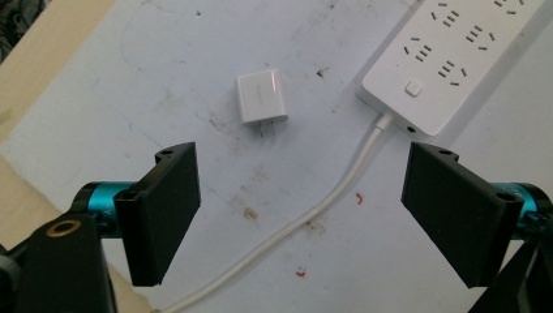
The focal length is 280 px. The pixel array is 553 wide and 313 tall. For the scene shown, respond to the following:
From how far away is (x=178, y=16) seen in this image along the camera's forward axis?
0.317 metres

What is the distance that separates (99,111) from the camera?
0.316 m

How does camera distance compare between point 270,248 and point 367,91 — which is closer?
point 367,91

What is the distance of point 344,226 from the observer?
28.3cm

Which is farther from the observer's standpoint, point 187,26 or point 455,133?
point 187,26

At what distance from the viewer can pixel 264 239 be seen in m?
0.290

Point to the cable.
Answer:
[313, 215]

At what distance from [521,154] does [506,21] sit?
0.126 meters

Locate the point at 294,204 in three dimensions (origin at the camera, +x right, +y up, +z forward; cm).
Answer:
(1.8, -4.8, 29.0)

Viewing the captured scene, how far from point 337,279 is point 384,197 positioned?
9.4 centimetres

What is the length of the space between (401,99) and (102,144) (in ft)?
1.034

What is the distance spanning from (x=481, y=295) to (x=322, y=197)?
0.569 feet

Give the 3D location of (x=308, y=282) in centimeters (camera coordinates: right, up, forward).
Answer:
(3.2, -12.6, 28.2)

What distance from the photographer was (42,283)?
49 mm

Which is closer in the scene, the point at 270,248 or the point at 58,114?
the point at 270,248

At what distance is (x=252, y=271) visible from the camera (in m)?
0.288

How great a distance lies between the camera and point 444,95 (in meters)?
0.257

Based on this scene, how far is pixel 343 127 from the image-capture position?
29.1 centimetres
